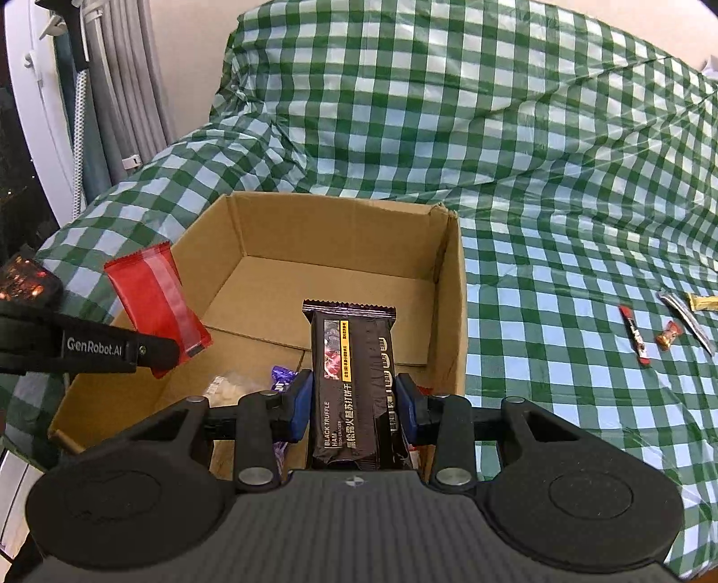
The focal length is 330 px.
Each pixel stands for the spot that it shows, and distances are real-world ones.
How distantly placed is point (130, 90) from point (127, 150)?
190 millimetres

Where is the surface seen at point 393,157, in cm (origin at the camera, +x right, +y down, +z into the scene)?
(6.8, -25.5, 56.1)

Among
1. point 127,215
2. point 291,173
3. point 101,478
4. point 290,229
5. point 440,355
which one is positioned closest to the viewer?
point 101,478

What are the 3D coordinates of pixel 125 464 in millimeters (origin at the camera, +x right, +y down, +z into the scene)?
(-47, 34, 51)

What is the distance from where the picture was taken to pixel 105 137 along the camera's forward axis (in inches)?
22.27

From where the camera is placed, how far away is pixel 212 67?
0.684m

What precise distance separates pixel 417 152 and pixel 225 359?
45.9 cm

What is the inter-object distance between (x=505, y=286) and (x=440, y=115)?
315mm

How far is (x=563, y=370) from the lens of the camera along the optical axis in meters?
0.331

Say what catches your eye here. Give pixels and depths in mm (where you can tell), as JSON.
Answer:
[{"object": "pale packet", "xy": [227, 386], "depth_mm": 276}, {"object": "open cardboard box", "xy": [453, 287]}, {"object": "purple candy", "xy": [283, 375]}, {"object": "red snack packet", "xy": [157, 301], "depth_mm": 182}, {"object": "black cracker packet", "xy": [352, 381], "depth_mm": 141}]

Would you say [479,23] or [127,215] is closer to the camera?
[127,215]

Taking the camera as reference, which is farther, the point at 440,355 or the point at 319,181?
the point at 319,181

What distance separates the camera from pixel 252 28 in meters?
0.476

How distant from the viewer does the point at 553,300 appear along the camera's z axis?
0.408 m

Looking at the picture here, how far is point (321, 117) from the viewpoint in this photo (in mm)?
545

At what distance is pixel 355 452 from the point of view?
11.6cm

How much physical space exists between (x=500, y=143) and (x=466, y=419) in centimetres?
55.9

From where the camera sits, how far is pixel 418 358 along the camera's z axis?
1.066 ft
